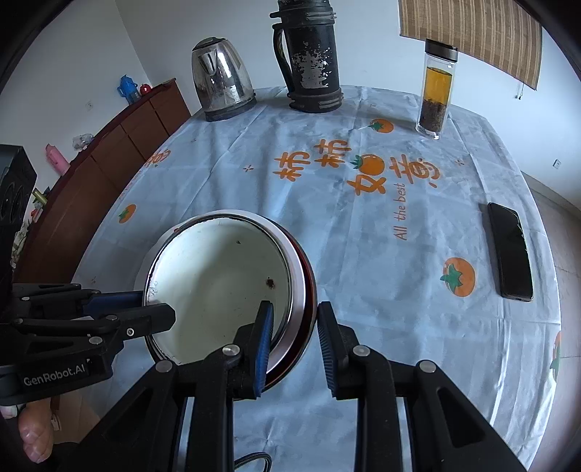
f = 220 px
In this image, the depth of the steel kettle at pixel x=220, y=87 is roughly 0.46 m.
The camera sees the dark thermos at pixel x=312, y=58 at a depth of 0.34 m.
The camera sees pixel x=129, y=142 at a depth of 1.46 m.
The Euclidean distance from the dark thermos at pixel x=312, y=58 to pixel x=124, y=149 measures 1.98 m.
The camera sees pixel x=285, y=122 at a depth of 0.45 m.
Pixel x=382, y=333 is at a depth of 0.21 m.
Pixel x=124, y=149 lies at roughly 1.44 m from the camera.
